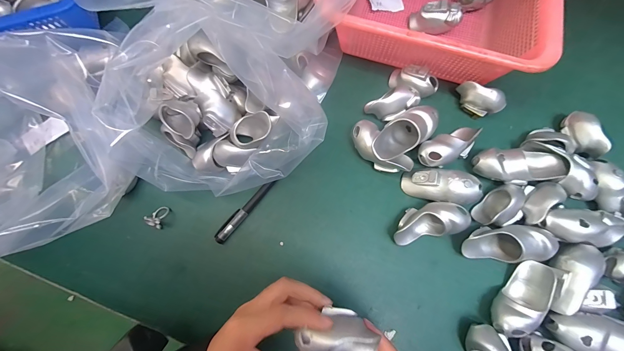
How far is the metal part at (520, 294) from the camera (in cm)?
28.0
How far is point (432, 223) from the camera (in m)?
0.283
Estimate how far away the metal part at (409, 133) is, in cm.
32.7
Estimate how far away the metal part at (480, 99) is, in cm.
34.6
